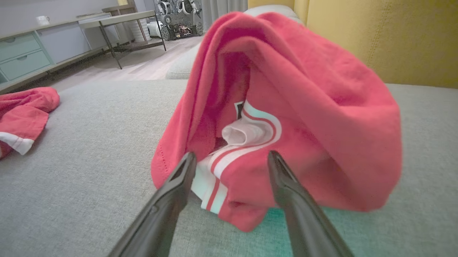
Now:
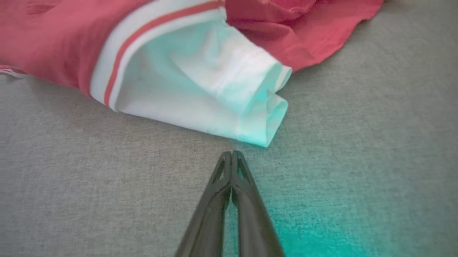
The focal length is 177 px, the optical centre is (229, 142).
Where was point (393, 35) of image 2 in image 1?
out of view
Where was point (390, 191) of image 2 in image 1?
out of view
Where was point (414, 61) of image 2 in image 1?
out of view
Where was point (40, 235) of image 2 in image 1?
out of view
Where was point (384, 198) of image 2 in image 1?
out of view
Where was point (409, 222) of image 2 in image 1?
out of view
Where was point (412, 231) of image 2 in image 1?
out of view
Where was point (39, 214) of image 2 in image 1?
out of view
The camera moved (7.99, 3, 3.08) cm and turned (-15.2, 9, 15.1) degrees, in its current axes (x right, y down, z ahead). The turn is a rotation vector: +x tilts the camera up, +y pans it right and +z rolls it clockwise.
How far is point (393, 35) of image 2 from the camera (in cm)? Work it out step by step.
In image 1: out of view, so can't triangulate
Depth by eye ≈ 13.6 cm
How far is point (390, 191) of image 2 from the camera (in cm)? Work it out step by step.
In image 1: out of view, so can't triangulate
Depth by eye ≈ 8.4 cm
